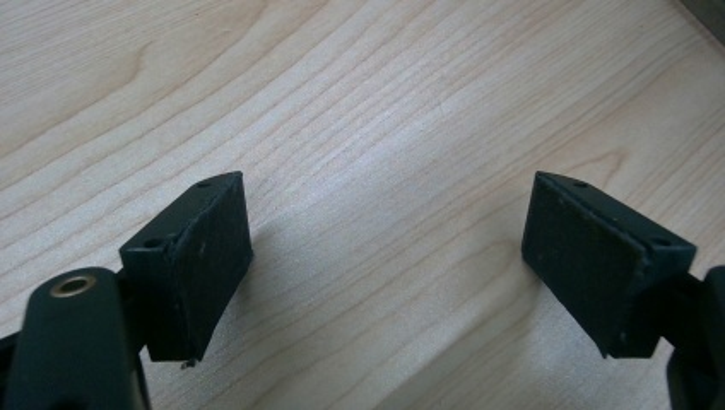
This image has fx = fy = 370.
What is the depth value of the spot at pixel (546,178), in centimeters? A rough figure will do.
about 8 centimeters

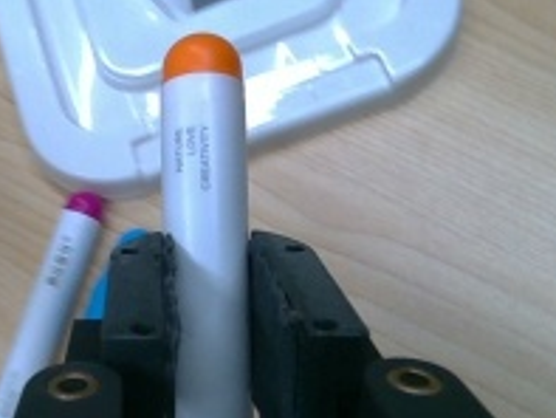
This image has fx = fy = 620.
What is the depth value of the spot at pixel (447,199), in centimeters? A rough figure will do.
about 22 centimeters

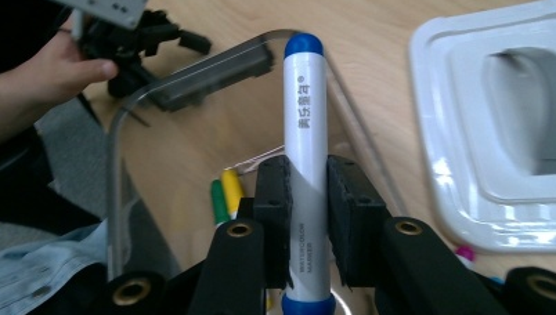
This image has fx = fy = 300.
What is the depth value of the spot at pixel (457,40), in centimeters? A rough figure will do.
about 31 centimeters

